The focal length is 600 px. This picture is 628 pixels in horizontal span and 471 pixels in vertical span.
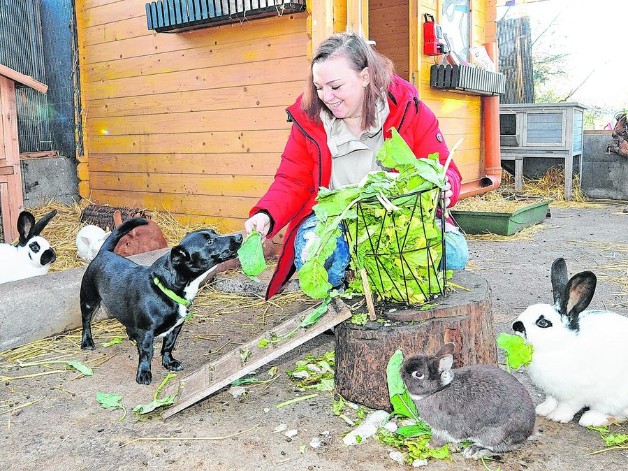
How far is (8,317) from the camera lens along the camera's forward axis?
10.8ft

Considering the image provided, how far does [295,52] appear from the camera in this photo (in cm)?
468

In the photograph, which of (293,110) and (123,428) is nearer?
(123,428)

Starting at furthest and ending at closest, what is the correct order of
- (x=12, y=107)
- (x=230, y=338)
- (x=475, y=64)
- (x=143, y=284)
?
(x=475, y=64) → (x=12, y=107) → (x=230, y=338) → (x=143, y=284)

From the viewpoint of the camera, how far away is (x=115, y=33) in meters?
6.01

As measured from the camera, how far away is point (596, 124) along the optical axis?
1081 cm

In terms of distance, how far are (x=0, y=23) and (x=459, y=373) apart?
19.7 ft

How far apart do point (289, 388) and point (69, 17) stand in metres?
5.22

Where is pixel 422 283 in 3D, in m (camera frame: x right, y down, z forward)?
(0.43, 0.19, 2.39)

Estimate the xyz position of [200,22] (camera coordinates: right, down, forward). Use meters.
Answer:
(-0.92, -1.72, 4.88)

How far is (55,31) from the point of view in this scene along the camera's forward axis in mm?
6460

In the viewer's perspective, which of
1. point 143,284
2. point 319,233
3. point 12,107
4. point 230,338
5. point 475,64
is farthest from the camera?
point 475,64

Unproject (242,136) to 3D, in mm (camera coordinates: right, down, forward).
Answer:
(-612, -841, 5136)

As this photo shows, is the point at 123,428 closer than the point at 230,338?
Yes

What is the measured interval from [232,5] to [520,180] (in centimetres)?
558

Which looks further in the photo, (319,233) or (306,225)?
(306,225)

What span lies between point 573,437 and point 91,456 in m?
1.80

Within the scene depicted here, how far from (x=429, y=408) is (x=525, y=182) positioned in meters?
7.67

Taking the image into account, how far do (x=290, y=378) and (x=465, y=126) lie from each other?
5550mm

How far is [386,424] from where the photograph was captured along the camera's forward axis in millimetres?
2372

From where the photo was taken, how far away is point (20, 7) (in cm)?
628

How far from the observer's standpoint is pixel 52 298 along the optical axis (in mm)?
3518

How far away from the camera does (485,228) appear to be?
635cm
